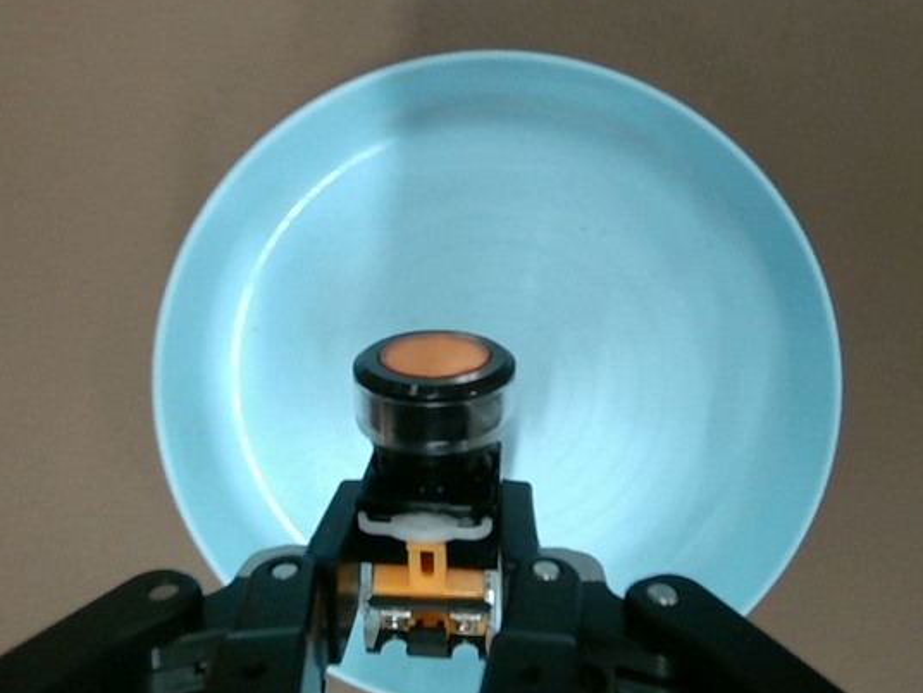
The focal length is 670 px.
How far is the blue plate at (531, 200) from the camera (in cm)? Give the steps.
Actual size ≈ 18.0 cm
Edges: (165, 302), (837, 344)
Size in the image = √((837 - 165)² + (344 - 302)²) = 673 px
Distance = focal length · actual size / size in the image = 670 · 18.0 / 673 = 17.9 cm
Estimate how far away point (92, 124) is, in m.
0.192
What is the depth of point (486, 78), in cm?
17.4
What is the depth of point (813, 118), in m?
0.187
